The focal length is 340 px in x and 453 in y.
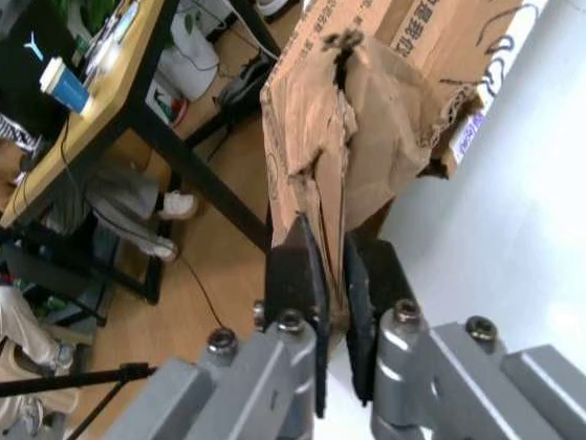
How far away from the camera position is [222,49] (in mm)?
2617

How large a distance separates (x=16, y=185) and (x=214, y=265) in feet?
3.069

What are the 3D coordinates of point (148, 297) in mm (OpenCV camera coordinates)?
(-772, 307, 1781)

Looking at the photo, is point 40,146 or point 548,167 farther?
point 40,146

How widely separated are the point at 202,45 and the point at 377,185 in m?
2.592

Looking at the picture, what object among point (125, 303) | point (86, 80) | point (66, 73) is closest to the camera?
point (66, 73)

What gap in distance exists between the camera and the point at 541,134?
147 millimetres

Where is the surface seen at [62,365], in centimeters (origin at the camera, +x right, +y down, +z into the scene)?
(-134.2, 63.3, 191.1)

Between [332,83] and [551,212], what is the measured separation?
3.78 inches

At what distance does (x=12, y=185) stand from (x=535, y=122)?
1937 millimetres

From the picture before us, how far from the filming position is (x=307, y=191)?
12.2cm

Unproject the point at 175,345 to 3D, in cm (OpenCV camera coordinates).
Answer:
(-55.4, 44.2, 157.4)

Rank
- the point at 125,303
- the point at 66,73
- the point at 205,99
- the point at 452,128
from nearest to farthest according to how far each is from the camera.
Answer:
the point at 452,128 < the point at 66,73 < the point at 125,303 < the point at 205,99

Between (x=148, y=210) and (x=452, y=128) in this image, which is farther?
(x=148, y=210)

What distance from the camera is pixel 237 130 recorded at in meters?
2.012

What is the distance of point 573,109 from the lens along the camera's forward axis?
142 mm

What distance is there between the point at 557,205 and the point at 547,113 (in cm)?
3.5

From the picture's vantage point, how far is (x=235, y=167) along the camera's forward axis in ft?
6.118

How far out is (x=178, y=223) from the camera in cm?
199.6

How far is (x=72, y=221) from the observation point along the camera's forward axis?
1585mm

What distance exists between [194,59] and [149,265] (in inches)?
46.74

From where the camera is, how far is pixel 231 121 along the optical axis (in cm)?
188.1

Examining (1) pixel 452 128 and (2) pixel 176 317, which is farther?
(2) pixel 176 317
